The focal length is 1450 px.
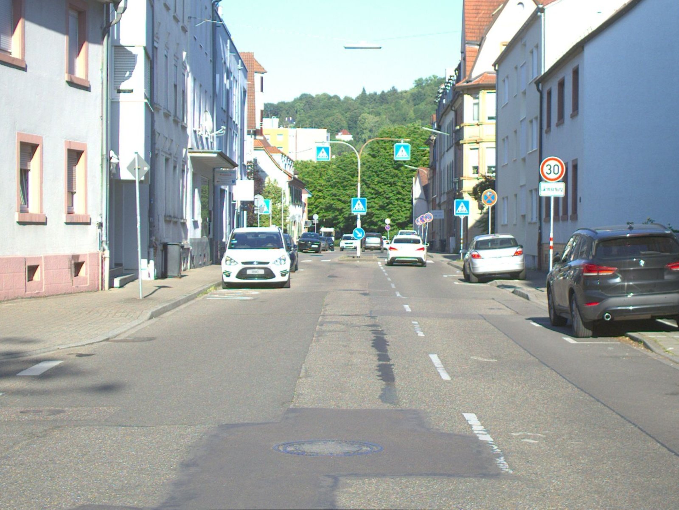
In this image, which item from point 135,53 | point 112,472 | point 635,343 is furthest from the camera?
point 135,53

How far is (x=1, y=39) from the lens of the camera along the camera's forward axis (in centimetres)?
2681

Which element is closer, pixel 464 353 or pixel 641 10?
pixel 464 353

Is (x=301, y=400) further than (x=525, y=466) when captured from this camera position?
Yes

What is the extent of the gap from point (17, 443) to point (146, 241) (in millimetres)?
30169

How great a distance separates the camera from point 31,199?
93.2ft

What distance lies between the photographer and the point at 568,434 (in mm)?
11408

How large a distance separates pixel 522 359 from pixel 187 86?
1216 inches

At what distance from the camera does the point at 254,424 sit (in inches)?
454

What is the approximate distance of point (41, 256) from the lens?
94.3 feet

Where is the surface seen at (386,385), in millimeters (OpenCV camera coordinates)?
(483, 1324, 14923)

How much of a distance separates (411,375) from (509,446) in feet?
17.5

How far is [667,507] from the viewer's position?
8.59 meters

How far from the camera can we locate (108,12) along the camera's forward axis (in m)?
32.6

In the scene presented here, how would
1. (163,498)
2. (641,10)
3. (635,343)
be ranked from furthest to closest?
(641,10) → (635,343) → (163,498)

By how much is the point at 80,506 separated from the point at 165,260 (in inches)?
1286

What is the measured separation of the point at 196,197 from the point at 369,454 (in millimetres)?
40410

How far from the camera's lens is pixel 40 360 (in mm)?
17189

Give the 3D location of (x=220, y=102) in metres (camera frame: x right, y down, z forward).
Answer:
(-4.70, -5.99, 57.40)

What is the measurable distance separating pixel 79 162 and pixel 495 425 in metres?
20.8

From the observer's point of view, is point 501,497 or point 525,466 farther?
point 525,466

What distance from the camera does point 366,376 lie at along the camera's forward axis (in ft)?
51.2

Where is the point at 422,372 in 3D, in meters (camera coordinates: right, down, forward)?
(0.93, 1.29, 16.20)
